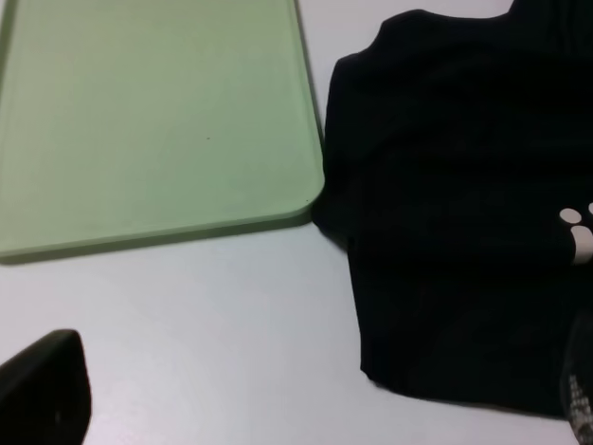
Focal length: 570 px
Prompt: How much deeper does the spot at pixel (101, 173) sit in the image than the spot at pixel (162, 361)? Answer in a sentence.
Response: The front-to-back separation from the spot at pixel (162, 361) back to the spot at pixel (101, 173) is 3.0in.

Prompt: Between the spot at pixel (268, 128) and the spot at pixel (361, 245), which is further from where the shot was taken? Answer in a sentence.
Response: Of the spot at pixel (361, 245) and the spot at pixel (268, 128), the camera is farther from the spot at pixel (268, 128).

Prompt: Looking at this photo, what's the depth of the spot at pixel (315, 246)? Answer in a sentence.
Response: The spot at pixel (315, 246) lies at roughly 15.7in from the camera.

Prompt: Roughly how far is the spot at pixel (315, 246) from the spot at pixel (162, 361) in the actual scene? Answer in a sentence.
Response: The distance from the spot at pixel (315, 246) to the spot at pixel (162, 361) is 5.0in.

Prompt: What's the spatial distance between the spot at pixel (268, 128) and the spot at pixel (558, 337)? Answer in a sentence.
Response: In the real scene, the spot at pixel (268, 128) and the spot at pixel (558, 337) are separated by 9.9in, point to point.

